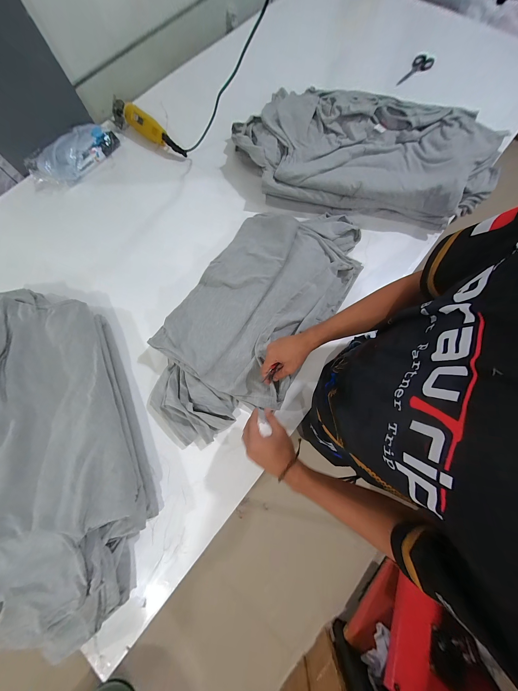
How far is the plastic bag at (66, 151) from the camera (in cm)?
74.5
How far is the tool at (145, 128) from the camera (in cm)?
76.7
